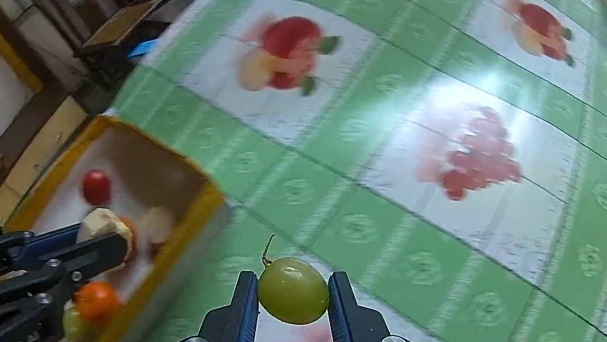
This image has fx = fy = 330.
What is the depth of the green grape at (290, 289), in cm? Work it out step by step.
Physical span ~ 2.8 cm
Endpoints: (263, 267), (322, 315)
Span in pixels = sqrt((322 - 263)**2 + (315 - 267)**2) = 76 px
Distance from the camera = focal length * physical span / span in pixels = 330 * 2.8 / 76 = 12.2 cm
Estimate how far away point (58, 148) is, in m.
1.445
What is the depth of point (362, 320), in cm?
8.9
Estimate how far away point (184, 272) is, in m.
0.213
